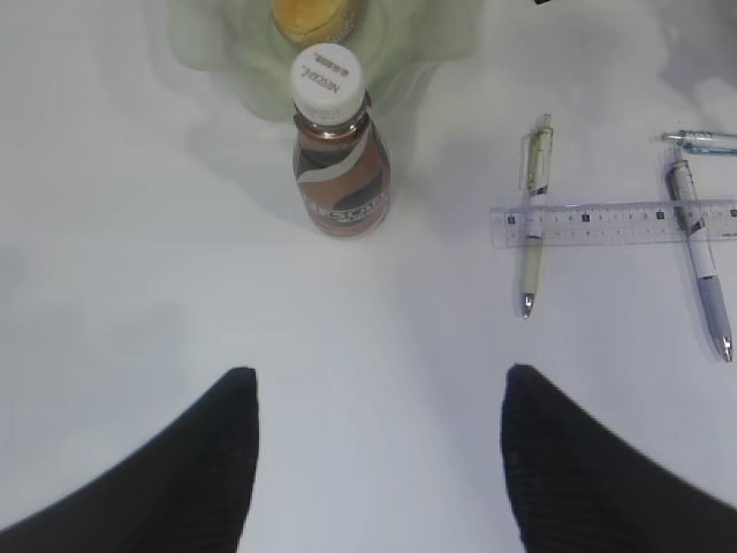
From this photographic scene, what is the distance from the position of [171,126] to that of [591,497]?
406 millimetres

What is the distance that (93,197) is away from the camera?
0.41m

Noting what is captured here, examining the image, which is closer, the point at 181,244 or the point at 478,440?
the point at 478,440

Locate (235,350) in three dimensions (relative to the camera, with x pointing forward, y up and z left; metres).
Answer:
(0.376, -0.061, 0.089)

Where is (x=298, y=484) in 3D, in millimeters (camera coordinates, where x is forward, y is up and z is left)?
(354, -141, 44)

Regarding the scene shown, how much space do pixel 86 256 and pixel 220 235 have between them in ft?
0.30

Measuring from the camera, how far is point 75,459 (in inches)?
14.20

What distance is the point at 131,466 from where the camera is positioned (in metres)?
0.08

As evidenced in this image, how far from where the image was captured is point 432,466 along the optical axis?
1.166 feet

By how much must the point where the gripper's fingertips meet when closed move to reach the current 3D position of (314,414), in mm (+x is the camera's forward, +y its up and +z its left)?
(244, -69, 37)

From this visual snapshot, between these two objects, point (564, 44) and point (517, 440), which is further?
point (564, 44)

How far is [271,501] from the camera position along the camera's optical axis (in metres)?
0.35

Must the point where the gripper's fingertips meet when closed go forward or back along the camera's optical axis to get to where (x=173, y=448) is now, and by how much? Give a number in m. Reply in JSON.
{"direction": "back", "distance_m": 0.035}

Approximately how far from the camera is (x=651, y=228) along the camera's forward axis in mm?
391

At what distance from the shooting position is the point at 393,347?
37.5 centimetres

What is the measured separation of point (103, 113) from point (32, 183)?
7.1cm

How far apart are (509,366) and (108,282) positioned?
0.28 m

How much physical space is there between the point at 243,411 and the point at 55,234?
0.35 m

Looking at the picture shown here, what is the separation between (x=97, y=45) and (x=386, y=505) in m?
0.39

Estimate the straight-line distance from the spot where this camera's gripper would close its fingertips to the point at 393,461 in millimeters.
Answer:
255

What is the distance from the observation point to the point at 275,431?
0.36 m

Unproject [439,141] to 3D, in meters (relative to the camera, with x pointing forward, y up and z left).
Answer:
(0.413, 0.085, -0.051)

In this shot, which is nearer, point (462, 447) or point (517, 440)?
point (517, 440)

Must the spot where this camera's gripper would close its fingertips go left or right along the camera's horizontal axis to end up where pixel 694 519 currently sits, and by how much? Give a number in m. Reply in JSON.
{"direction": "right", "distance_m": 0.036}

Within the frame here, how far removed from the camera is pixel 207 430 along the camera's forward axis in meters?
0.09

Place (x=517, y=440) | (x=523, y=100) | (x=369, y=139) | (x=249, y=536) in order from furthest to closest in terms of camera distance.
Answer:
(x=523, y=100) → (x=249, y=536) → (x=369, y=139) → (x=517, y=440)

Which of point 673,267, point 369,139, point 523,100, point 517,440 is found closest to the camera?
point 517,440
